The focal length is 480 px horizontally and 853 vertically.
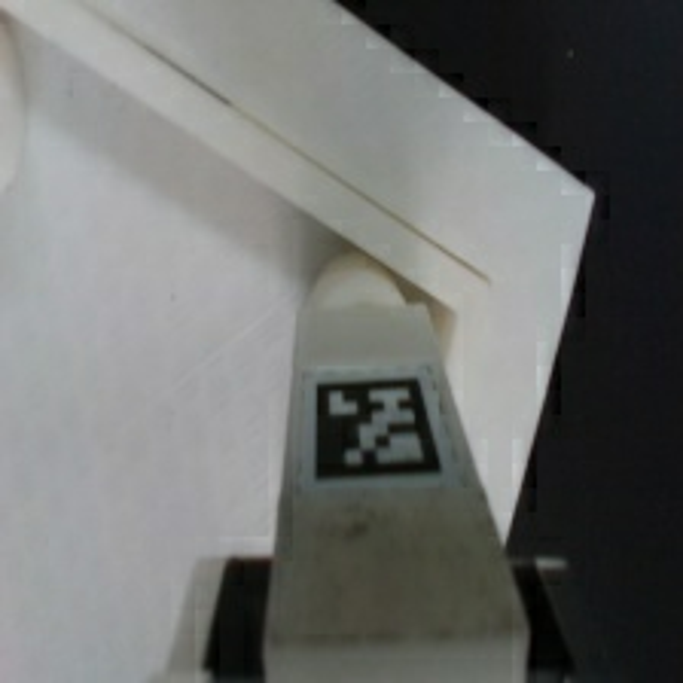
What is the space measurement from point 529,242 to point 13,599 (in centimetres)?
16.7

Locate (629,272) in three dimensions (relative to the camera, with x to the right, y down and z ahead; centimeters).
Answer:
(9.0, -1.1, 15.4)

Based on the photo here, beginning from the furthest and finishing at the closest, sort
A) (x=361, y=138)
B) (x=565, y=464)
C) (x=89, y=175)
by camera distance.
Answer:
1. (x=565, y=464)
2. (x=89, y=175)
3. (x=361, y=138)

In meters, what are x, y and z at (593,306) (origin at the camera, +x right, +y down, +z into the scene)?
(0.079, -0.005, 0.154)

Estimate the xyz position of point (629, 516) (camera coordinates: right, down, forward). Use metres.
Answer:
(0.097, 0.035, 0.166)

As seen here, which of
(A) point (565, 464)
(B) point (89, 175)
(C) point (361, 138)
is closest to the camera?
(C) point (361, 138)

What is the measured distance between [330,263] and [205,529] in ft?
0.206

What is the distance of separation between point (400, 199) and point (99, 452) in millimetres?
102

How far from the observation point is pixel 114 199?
0.454 ft

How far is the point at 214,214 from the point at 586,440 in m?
0.126

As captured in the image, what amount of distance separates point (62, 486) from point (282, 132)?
9.7 cm

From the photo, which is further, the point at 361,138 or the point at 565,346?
the point at 565,346

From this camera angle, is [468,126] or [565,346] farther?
[565,346]

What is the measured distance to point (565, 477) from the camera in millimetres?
162

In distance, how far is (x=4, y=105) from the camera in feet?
0.421

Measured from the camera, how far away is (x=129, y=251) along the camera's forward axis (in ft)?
0.462

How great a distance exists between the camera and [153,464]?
0.150 metres

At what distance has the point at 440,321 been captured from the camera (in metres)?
0.125

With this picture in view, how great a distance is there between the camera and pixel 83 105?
5.29 inches

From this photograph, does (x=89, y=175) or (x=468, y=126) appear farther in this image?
(x=89, y=175)

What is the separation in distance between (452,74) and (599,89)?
0.147 ft

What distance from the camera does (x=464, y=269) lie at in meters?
0.121

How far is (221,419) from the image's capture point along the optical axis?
0.150 m
